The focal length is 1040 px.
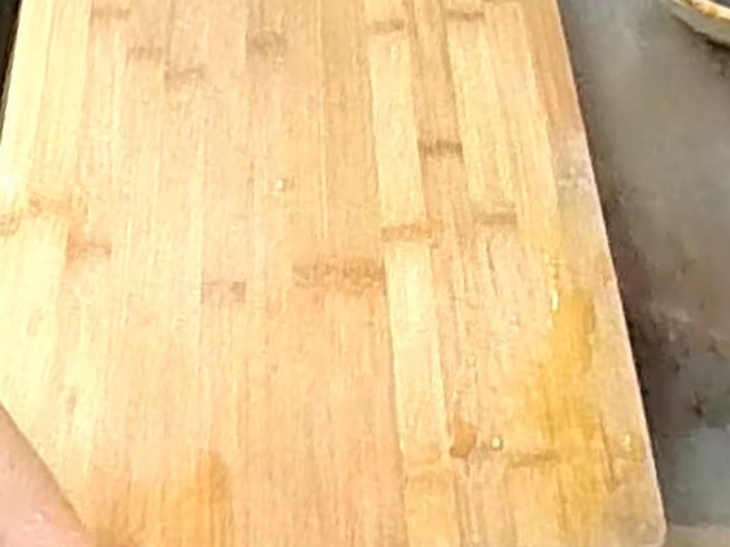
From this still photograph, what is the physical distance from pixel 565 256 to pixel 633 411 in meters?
0.076

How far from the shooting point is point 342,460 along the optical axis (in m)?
0.423

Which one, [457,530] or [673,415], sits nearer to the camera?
[457,530]

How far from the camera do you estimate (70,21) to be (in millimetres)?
545

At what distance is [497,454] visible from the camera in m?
0.424

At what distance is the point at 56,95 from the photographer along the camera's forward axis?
1.729ft

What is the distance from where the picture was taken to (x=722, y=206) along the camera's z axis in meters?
0.491

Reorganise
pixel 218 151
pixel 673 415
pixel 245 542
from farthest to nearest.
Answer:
pixel 218 151 → pixel 673 415 → pixel 245 542

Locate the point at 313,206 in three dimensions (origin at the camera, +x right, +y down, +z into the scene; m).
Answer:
(-0.024, -0.031, 0.482)

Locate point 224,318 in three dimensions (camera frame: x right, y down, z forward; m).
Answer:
(-0.062, 0.019, 0.455)

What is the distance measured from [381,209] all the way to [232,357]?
0.099 meters

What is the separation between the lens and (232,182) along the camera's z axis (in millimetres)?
492

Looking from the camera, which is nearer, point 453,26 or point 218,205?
point 218,205

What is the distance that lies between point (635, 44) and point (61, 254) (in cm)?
30.4

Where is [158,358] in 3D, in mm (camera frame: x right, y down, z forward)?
(-88, 36, 443)

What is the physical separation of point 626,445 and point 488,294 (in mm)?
85

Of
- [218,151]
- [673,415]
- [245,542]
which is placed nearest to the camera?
[245,542]

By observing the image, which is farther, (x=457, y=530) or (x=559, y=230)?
(x=559, y=230)

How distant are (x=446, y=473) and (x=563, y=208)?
138 mm

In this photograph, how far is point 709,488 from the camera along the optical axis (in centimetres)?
43.7

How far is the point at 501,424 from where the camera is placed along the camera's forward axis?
427mm

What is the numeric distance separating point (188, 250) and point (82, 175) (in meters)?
0.074

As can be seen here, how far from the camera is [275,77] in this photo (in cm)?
52.3
